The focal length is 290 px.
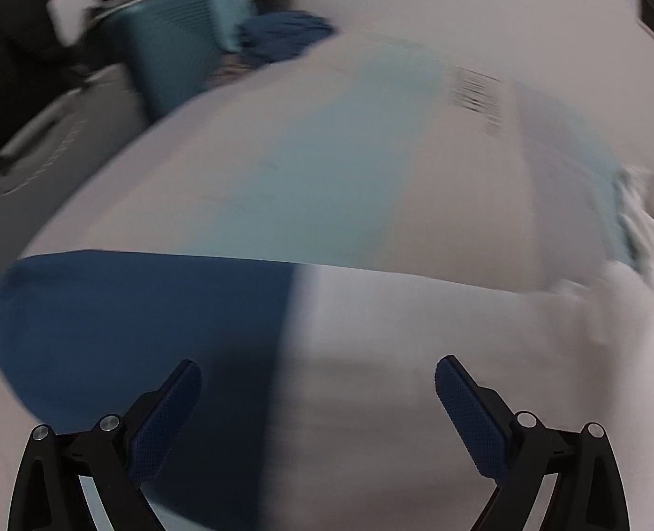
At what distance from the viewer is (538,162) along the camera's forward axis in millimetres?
303

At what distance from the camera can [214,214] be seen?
0.771 ft

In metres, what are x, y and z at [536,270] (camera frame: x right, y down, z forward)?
(0.181, 0.001, 0.203)

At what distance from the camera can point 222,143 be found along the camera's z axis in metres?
0.308

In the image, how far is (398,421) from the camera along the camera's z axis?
13.9cm

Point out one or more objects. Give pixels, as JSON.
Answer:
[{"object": "teal suitcase", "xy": [175, 51]}, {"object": "grey case", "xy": [39, 163]}]

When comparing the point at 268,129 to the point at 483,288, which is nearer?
the point at 483,288

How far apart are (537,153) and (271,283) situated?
1.336 ft

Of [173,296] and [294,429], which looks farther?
[173,296]

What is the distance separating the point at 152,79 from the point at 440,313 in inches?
23.06

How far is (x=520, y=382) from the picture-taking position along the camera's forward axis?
0.149 m

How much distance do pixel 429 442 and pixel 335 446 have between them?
0.172ft

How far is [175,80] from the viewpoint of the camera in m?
0.423

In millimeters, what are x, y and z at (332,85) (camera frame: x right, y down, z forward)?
(12, -289, 401)

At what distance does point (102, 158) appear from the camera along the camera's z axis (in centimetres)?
37.1

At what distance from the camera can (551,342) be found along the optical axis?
16.4 cm

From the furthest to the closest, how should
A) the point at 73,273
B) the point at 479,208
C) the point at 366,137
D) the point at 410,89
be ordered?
1. the point at 410,89
2. the point at 366,137
3. the point at 479,208
4. the point at 73,273

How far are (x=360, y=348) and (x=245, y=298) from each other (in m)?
0.075
